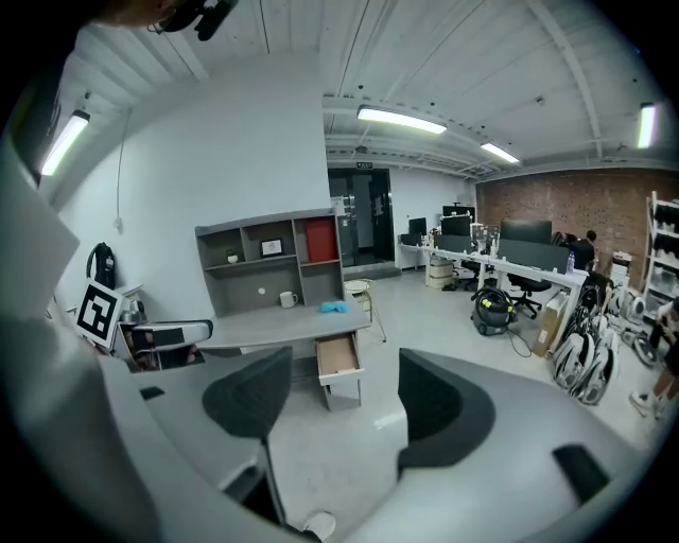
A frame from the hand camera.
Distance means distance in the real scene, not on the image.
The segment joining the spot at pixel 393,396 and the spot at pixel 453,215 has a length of 2.55 m.
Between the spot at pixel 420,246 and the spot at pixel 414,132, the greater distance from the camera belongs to the spot at pixel 420,246.
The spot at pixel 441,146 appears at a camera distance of 2.47 m.
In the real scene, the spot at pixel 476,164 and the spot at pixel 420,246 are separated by 2.67 m, point to point.
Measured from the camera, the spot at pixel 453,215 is 2.18 m away.
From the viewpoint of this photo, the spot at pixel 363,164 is 2.87 m away.
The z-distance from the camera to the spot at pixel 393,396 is 1.01 m.
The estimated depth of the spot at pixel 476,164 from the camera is 2.81 m.
